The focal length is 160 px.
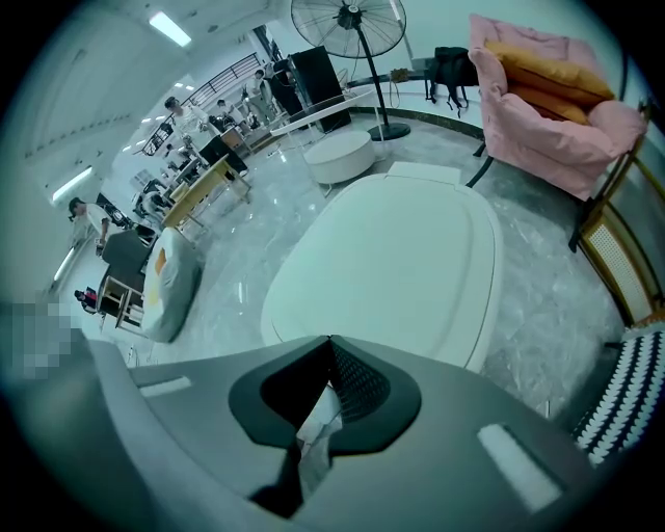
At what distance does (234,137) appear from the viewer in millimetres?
2675

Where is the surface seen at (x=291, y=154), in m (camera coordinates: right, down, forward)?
(-0.506, -1.344, 1.729)

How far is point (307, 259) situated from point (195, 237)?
2256 millimetres

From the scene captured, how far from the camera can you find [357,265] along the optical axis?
15.2cm

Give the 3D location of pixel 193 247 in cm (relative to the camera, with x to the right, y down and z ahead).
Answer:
(-160.1, -14.6, 147.2)

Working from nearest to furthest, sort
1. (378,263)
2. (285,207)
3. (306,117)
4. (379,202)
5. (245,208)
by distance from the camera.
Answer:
(378,263) → (379,202) → (306,117) → (285,207) → (245,208)

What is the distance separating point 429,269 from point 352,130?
2055 mm

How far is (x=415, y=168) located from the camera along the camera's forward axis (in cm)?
19.3

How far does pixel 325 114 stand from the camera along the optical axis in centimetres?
51.2

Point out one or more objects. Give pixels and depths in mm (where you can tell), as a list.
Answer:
- pink armchair (539, 139)
- lid (396, 260): 145 mm

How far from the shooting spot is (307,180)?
1.155 metres

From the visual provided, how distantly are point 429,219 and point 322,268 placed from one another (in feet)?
0.410

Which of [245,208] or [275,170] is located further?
[275,170]

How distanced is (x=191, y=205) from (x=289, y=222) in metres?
1.097

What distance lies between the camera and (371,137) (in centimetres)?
116.6

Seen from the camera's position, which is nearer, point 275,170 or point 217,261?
point 217,261

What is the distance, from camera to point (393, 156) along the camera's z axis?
93.2 centimetres

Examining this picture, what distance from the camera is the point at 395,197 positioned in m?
0.169
